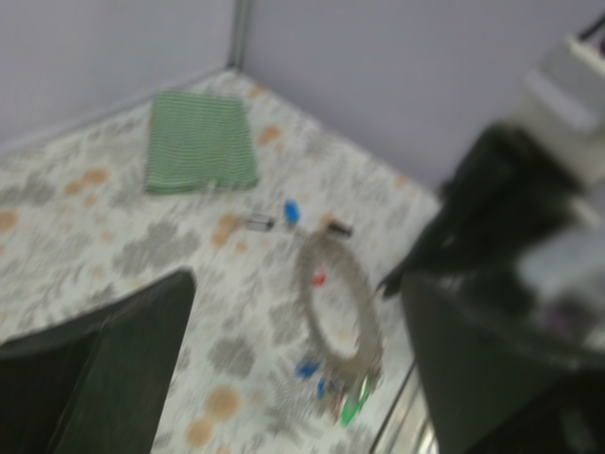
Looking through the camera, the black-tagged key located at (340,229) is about 26.5 inches away.
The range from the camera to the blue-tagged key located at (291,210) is 26.4 inches.
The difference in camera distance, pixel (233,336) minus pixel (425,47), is -7.7 inches.
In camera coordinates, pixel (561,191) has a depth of 7.6 inches.
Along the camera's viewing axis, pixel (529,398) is 2.6 inches out.
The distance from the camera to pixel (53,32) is 22.4 inches.
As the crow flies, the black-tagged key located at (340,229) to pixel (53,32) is 22.1 inches.
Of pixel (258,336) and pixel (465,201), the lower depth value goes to pixel (465,201).
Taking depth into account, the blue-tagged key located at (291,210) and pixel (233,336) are 10.1 inches apart.
